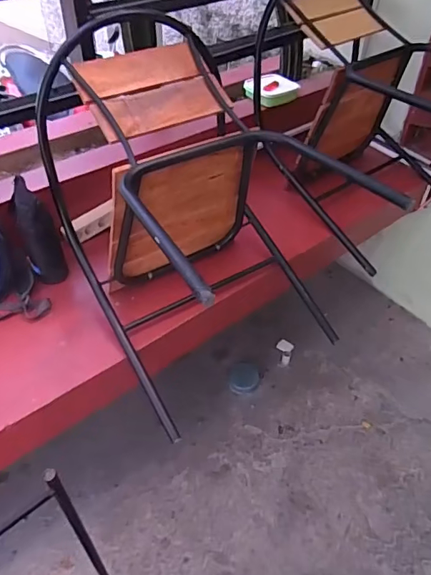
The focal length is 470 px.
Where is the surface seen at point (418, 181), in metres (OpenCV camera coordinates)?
(0.739, -0.385, 1.669)

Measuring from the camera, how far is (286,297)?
2.11m

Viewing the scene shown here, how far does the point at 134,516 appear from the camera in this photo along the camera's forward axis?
5.268 feet

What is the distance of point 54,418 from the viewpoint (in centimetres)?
109.3

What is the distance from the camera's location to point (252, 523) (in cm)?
158.8

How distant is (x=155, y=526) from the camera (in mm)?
1589

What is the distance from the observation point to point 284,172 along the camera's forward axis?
1.53 m

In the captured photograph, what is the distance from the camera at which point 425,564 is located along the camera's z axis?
61.49 inches

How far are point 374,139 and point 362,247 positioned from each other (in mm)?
613

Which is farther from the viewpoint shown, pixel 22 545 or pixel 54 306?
pixel 22 545

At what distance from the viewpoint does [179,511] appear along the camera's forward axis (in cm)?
163.0

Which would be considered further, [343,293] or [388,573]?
[343,293]

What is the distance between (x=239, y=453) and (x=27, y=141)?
50.95 inches

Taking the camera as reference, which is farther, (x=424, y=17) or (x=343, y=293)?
(x=343, y=293)

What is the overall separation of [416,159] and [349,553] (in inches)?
53.20

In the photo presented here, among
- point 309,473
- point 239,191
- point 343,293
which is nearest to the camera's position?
point 239,191

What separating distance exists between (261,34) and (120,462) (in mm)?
1501

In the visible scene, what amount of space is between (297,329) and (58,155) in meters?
1.22

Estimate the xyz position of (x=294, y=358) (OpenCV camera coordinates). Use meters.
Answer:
(0.341, 0.305, 2.027)

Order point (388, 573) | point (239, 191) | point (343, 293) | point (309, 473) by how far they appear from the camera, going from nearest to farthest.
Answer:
1. point (239, 191)
2. point (388, 573)
3. point (309, 473)
4. point (343, 293)

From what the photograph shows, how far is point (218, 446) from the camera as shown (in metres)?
1.78

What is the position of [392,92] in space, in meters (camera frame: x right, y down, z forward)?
(0.584, -0.643, 1.506)

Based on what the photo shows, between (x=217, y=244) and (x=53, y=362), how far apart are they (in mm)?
557
